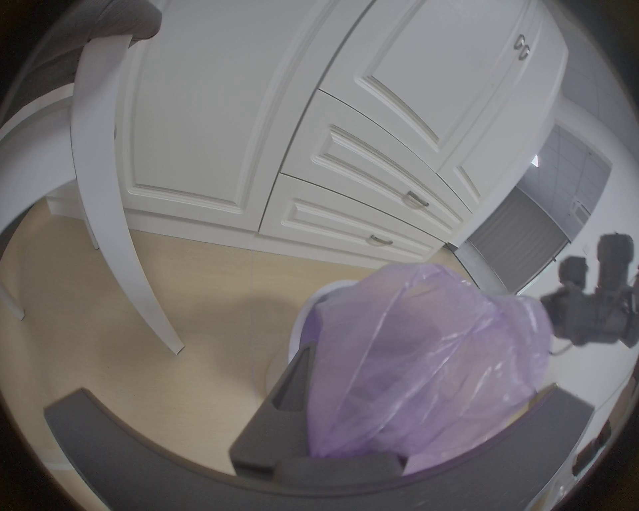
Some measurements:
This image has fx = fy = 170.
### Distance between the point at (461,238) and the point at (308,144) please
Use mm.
2457

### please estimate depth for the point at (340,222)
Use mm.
493

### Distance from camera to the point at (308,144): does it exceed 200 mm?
yep

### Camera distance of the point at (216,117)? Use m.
0.23

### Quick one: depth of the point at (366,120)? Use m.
0.29

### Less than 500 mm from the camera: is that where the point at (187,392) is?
yep

